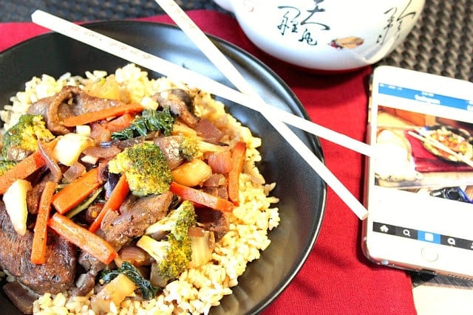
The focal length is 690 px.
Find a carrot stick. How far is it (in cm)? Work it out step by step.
Pixel: (42, 224)
Endpoints: (35, 263), (49, 181)
Span in the image = sqrt((49 - 35)^2 + (263 - 181)^2) = 83 px
Real span: about 4.6 cm
Depth = focal length * real span / span in the image = 690 * 4.6 / 83 = 38.2 cm
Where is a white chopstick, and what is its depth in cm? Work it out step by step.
Pixel: (191, 77)
Endpoints: (31, 15), (374, 151)
Span in the image = sqrt((374 - 31)^2 + (151 - 15)^2) = 369 px
Real span: about 22.3 cm
Depth = focal length * real span / span in the image = 690 * 22.3 / 369 = 41.7 cm
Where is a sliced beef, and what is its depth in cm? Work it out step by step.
Pixel: (68, 107)
Endpoints: (28, 113), (122, 102)
Span in the image = sqrt((122 - 28)^2 + (113 - 102)^2) = 95 px
Real span: about 5.9 cm
Depth = focal length * real span / span in the image = 690 * 5.9 / 95 = 42.9 cm
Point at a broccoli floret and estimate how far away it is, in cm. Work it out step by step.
Pixel: (173, 243)
Endpoints: (162, 277), (185, 201)
Span in the image = sqrt((185 - 162)^2 + (277 - 201)^2) = 79 px
Real span: about 4.3 cm
Depth = focal length * real span / span in the image = 690 * 4.3 / 79 = 37.6 cm
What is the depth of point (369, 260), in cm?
42.6
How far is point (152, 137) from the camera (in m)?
0.42
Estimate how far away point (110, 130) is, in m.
0.43
